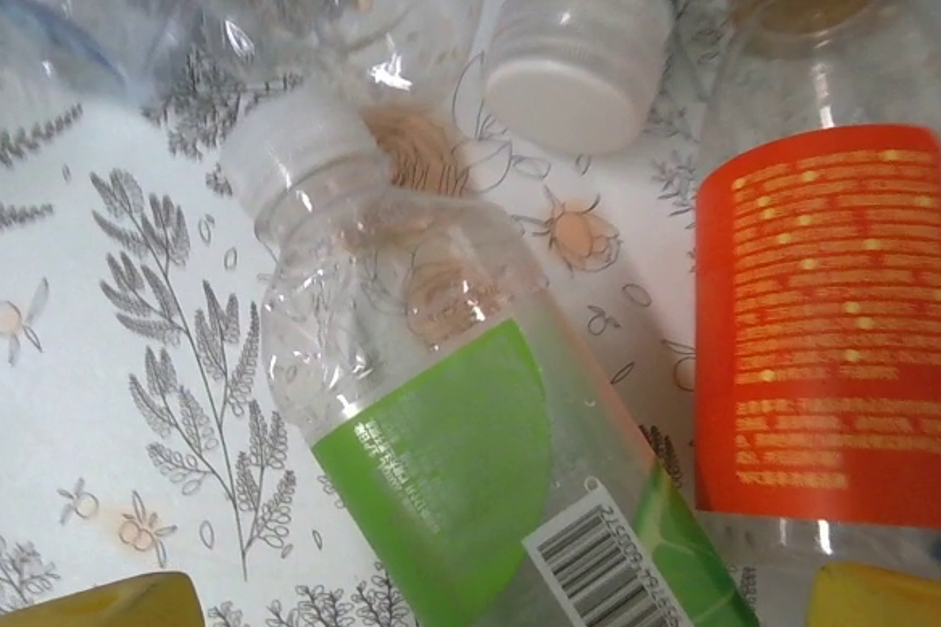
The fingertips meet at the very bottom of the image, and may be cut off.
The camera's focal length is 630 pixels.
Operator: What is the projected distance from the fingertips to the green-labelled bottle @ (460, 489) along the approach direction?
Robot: 0.017 m
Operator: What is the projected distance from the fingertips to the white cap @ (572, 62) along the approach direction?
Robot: 0.078 m
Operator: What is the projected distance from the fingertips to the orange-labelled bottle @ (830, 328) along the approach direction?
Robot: 0.036 m
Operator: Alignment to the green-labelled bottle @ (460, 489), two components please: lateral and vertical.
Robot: 0.007 m left, then 0.008 m up
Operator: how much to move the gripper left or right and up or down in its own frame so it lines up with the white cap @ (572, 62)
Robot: 0.016 m right, then 0.073 m up
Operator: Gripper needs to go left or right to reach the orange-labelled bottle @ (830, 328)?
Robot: Right
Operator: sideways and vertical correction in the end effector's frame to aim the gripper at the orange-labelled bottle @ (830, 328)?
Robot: 0.060 m right, then 0.029 m up
